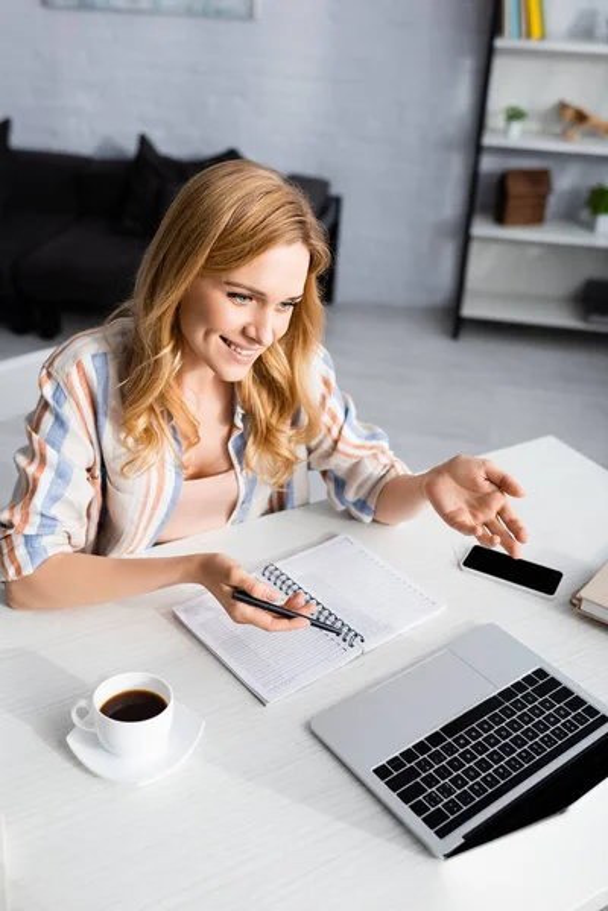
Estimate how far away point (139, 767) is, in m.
0.987
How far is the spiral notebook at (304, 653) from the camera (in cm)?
121.3
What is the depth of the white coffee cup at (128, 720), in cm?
97.9
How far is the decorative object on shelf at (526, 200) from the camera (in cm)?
364.8
